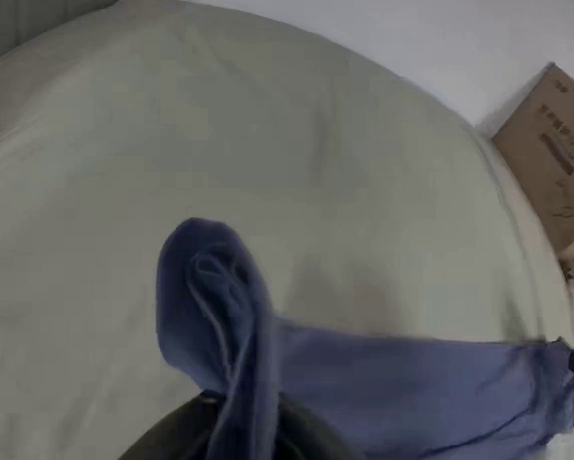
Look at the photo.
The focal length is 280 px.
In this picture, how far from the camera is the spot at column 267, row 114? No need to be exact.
0.36 m
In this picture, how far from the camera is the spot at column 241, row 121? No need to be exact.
0.32 m
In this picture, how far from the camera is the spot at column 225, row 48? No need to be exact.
0.47 m
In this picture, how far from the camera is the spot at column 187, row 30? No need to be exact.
0.49 m
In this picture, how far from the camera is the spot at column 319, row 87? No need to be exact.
0.50 m
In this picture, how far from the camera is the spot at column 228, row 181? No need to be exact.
0.26 m
